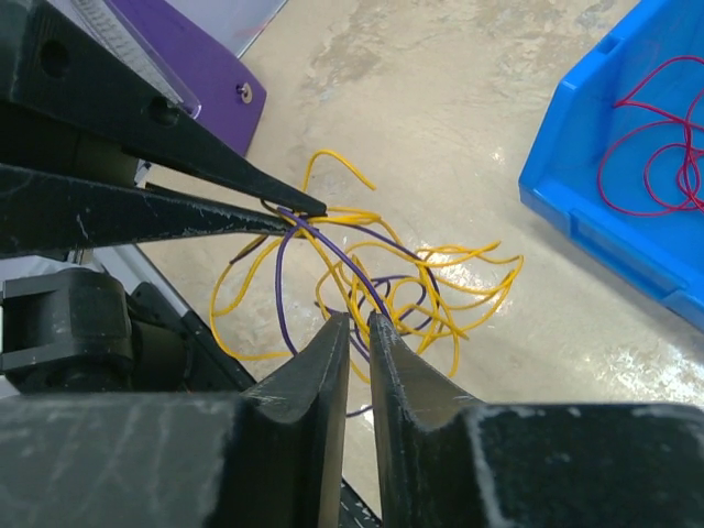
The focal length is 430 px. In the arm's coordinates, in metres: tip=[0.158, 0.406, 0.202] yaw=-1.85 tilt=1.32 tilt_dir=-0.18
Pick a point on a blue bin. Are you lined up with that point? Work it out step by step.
Blue bin: pixel (656, 253)
Where the gripper would land if lowered straight down: (461, 396)
Offset right in the image: about 0.126 m
Offset up in the image: about 0.062 m
Image right, in the arm's axes = (cos(yaw), sin(yaw)) = (cos(-1.85), sin(-1.85)) = (-0.276, -0.961)
Image up, in the arm's axes = (-sin(yaw), cos(yaw)) = (0.961, -0.276)
Move = offset right * image right + offset up * image up = 0.126 * (-0.276, -0.961) + 0.062 * (0.961, -0.276) = (0.025, -0.138) m
Goal = tip + move = (0.158, 0.406) + (0.025, -0.138) = (0.183, 0.268) m
Length of the move = sqrt(0.025^2 + (-0.138)^2) = 0.140 m
Lined up (within 0.02 m)? 0.140 >= 0.02, so no
